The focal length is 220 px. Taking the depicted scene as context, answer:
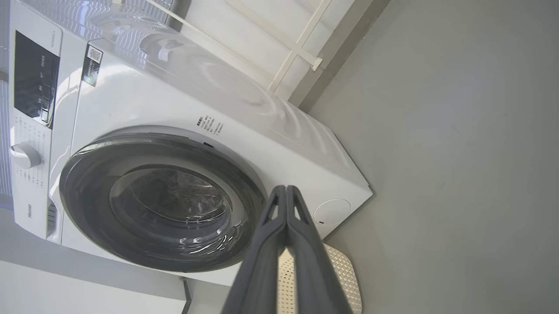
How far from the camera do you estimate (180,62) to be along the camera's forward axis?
1.480 feet

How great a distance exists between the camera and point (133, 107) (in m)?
0.37

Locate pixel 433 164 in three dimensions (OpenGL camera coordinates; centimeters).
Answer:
(34.1, -1.8, -46.7)

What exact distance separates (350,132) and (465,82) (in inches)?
14.35

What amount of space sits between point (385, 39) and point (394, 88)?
1.030 feet

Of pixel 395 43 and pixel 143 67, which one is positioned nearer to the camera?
pixel 143 67

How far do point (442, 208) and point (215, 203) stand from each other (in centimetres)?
51.7

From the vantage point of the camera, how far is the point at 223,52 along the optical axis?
102.5cm

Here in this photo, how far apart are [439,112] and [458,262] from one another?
1.105ft

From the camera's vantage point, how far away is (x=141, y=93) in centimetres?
35.9

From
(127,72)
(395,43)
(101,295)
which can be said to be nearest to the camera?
(127,72)

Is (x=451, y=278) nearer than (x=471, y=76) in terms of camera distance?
Yes

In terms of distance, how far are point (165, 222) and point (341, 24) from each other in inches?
46.45

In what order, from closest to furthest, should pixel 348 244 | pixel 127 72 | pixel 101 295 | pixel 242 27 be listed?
pixel 127 72 < pixel 348 244 < pixel 242 27 < pixel 101 295

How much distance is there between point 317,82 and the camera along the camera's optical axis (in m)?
1.08

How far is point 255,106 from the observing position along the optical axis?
511 millimetres

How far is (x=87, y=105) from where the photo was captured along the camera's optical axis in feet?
1.18

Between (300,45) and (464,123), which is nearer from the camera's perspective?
(464,123)

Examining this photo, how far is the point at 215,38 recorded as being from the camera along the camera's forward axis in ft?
3.27

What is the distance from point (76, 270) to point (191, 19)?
5.308 feet

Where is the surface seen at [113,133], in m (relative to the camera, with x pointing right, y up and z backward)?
(-0.305, 0.042, -0.385)

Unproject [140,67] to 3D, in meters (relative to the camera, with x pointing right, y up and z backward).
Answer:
(-0.231, 0.148, -0.347)

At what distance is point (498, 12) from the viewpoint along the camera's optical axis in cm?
46.5
